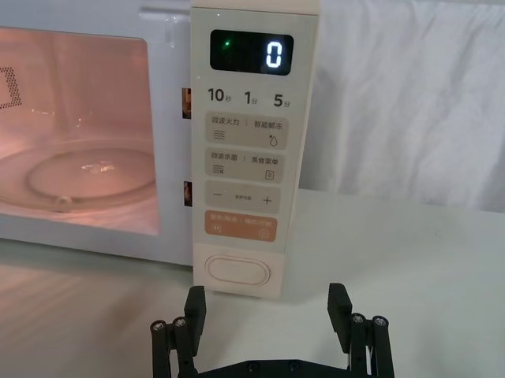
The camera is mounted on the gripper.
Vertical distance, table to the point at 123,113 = 88 mm
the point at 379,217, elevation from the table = 0 mm
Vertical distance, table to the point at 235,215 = 99 mm
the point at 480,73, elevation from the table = 205 mm
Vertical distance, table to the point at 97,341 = 0 mm
